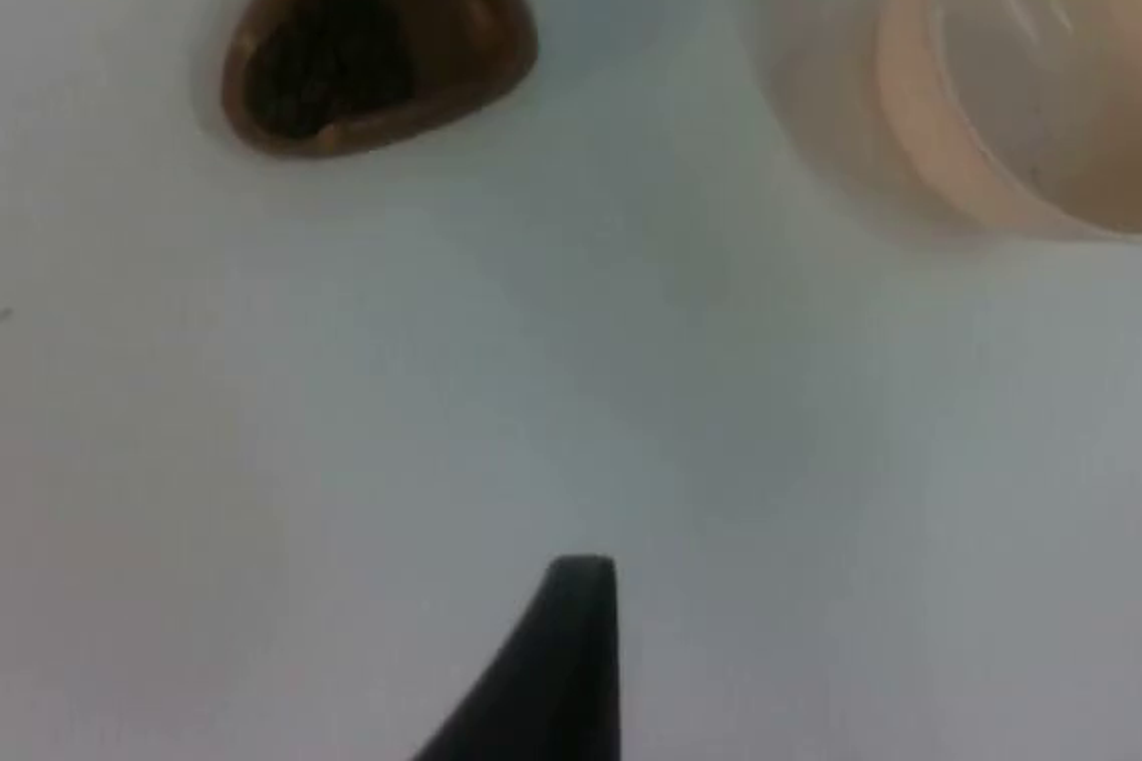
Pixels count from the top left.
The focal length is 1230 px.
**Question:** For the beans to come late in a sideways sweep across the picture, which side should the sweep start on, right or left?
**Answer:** right

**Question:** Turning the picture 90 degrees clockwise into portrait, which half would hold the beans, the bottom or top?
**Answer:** top

